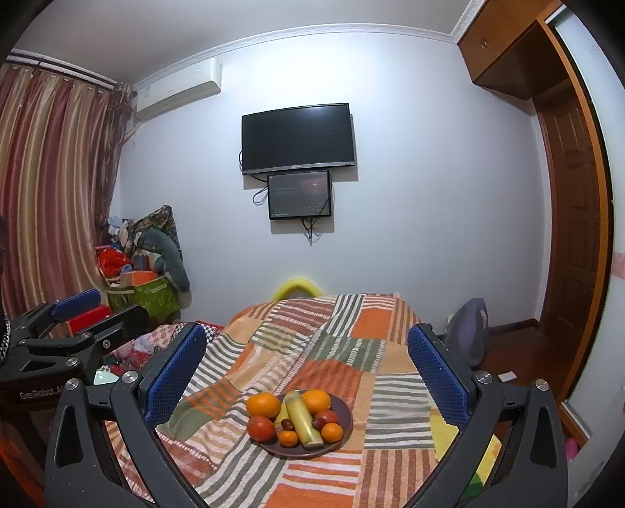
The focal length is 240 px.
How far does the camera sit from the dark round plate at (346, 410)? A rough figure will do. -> The camera is 40 centimeters from the dark round plate at (346, 410).
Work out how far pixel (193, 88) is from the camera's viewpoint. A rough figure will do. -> I'd estimate 135 centimeters.
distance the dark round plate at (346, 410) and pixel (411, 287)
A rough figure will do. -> Roughly 128 centimeters in a straight line.
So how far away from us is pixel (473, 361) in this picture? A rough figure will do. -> Around 116 centimeters.
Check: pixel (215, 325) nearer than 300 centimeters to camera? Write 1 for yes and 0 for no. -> 1
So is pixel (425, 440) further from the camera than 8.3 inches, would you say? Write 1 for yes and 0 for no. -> 1
